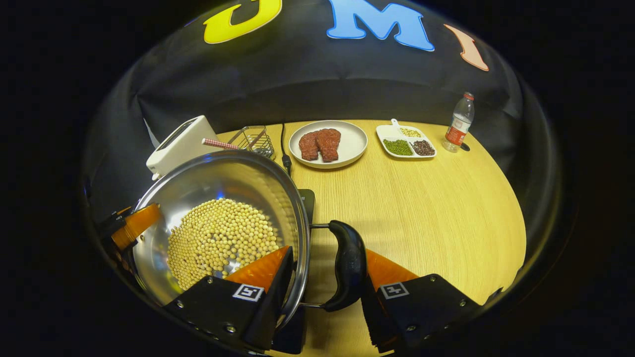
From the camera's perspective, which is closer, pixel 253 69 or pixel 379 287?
pixel 379 287

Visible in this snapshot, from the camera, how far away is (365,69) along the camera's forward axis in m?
0.344

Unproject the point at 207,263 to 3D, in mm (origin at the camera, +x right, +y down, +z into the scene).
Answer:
(-140, 117, 140)

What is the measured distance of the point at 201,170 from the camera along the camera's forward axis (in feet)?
0.597

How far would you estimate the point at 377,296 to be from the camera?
59 mm

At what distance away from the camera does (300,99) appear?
0.452 m

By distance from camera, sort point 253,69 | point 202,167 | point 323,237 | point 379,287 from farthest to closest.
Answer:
1. point 253,69
2. point 323,237
3. point 202,167
4. point 379,287

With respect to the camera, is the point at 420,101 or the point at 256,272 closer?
the point at 256,272

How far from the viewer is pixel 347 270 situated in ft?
0.300

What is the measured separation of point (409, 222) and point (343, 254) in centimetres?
21.6

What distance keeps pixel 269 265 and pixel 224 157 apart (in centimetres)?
15.5

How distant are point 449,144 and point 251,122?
2.249ft

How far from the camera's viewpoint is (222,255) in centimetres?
15.2

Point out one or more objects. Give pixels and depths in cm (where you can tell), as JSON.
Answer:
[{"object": "white divided dish", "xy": [406, 145], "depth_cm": 38.0}, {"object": "red-checked straw", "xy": [221, 144], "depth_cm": 27.0}, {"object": "light wooden tabletop", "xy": [421, 208], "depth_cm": 26.8}, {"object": "black power cord", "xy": [286, 161]}, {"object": "red label", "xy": [459, 123]}, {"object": "round white plate", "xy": [328, 144], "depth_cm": 39.6}]

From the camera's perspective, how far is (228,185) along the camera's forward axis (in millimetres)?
197

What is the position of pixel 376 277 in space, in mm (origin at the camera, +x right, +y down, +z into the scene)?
(37, 69, 80)

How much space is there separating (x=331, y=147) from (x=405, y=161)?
0.194 meters

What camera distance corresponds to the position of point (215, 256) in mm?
149
